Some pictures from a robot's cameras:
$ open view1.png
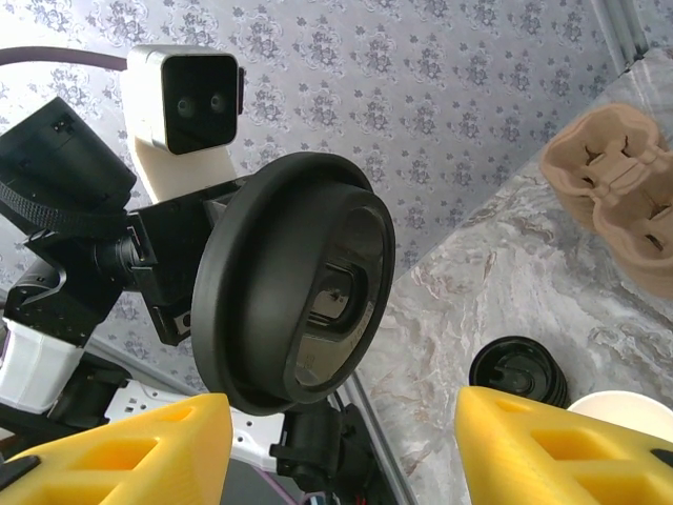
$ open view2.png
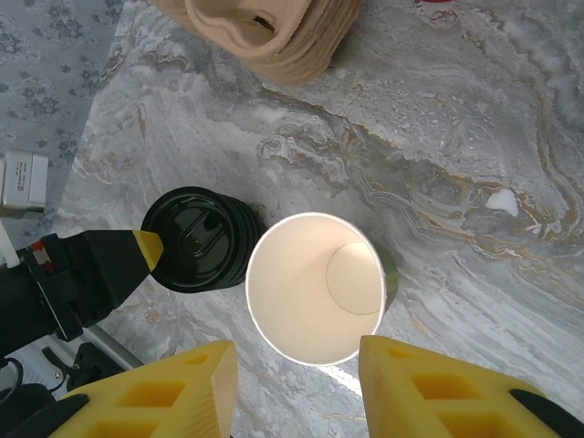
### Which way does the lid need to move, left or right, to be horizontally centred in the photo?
Right

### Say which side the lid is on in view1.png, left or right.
Right

